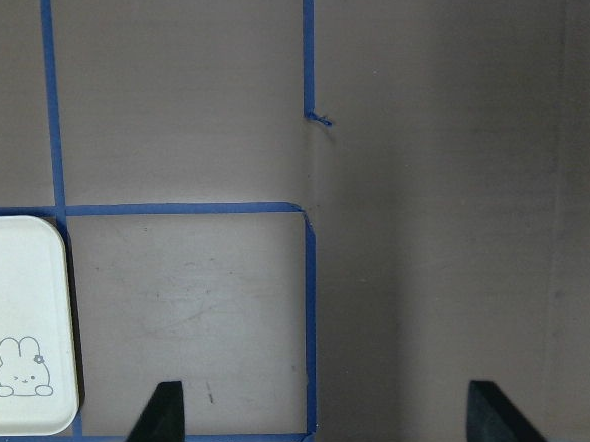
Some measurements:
### please estimate depth for the point at (x=529, y=80)
No need to be exact.
It's 437 mm away.

### what is distance of the point at (x=331, y=141) to the camera
No need to be exact.
It's about 443 mm away.

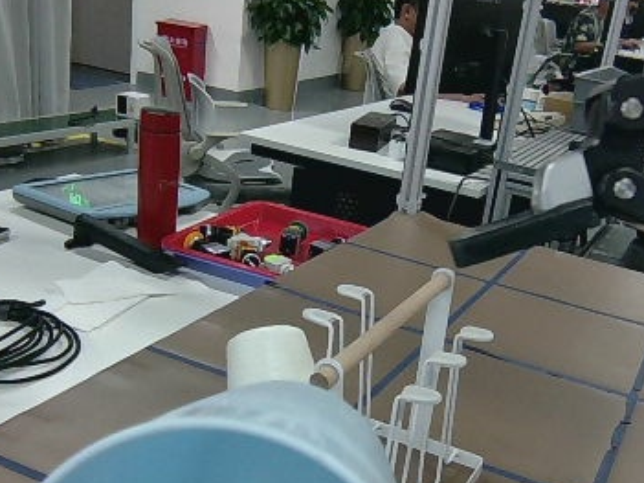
### please estimate depth for the point at (x=366, y=272)
No need to be exact.
It's 1206 mm away.

### what is distance of the point at (x=96, y=338) to the camera
No need to be exact.
It's about 1082 mm away.

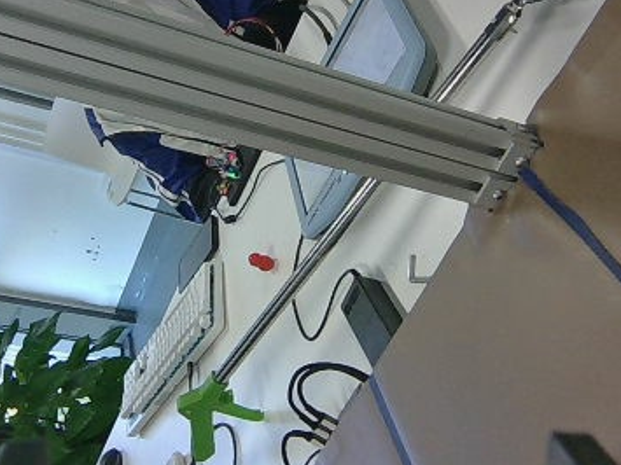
### please estimate depth for the point at (x=98, y=56)
No need to be exact.
It's 472 mm away.

### what is distance of the point at (x=249, y=385) to the camera
No need to be exact.
It's about 1128 mm away.

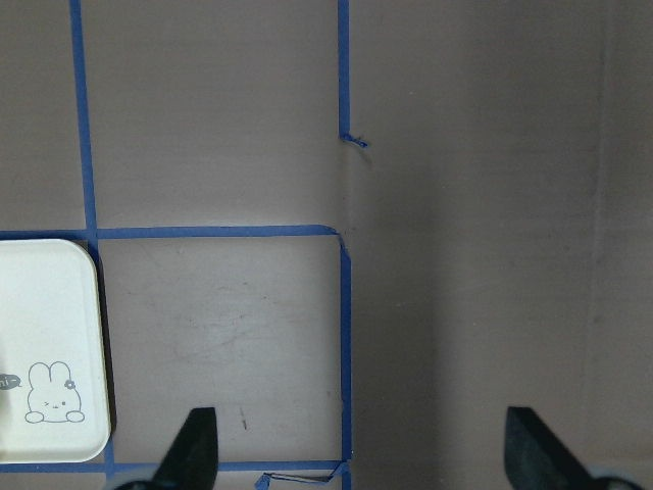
### please estimate depth for the point at (x=207, y=338)
No need to be exact.
It's 464 mm away.

### what is distance of the point at (x=155, y=99) to the camera
No need to be exact.
It's about 434 mm away.

